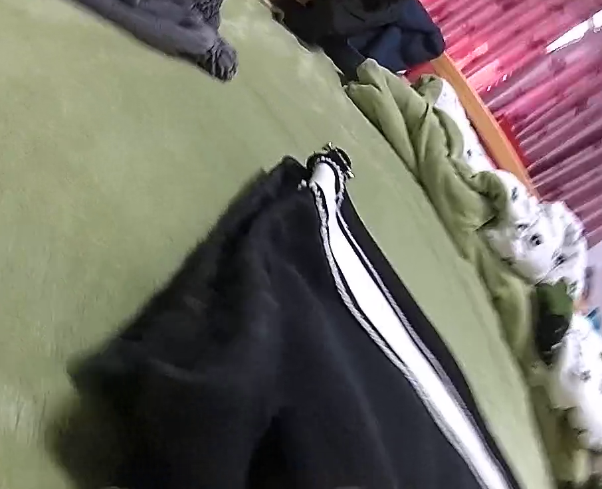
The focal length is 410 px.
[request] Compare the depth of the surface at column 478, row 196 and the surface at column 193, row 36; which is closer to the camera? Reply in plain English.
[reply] In this photo, of the surface at column 478, row 196 and the surface at column 193, row 36, the one closer to the camera is the surface at column 193, row 36.
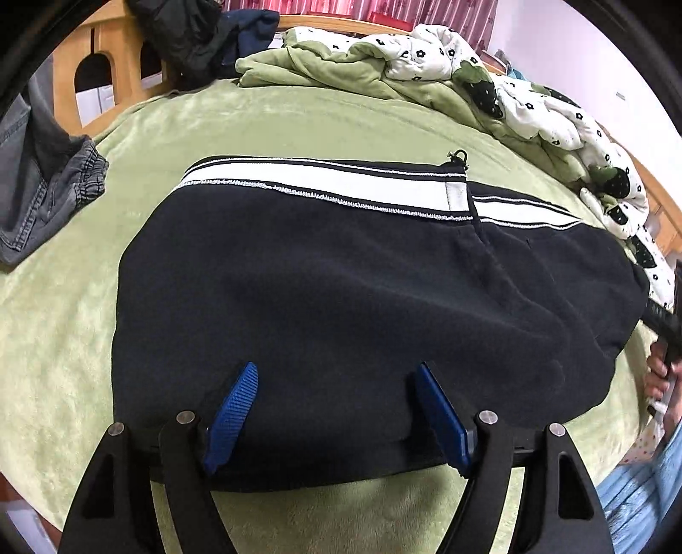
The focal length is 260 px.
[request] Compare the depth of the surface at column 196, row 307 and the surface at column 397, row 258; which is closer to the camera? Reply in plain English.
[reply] In this photo, of the surface at column 196, row 307 and the surface at column 397, row 258, the one closer to the camera is the surface at column 196, row 307.
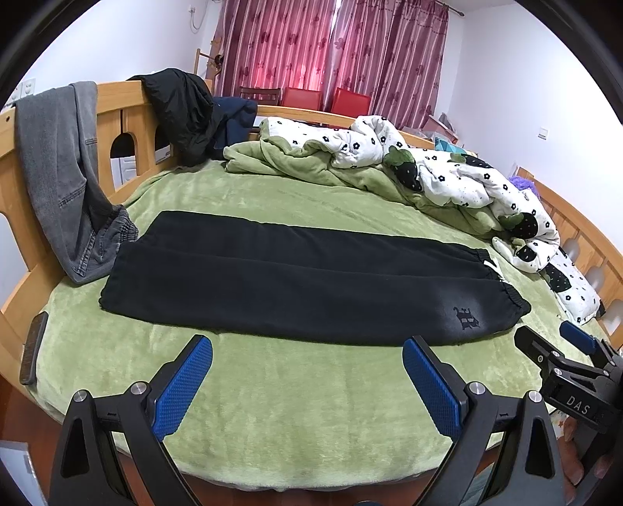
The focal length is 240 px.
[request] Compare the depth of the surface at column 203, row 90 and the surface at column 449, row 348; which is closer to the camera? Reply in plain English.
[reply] In this photo, of the surface at column 203, row 90 and the surface at column 449, row 348, the one closer to the camera is the surface at column 449, row 348.
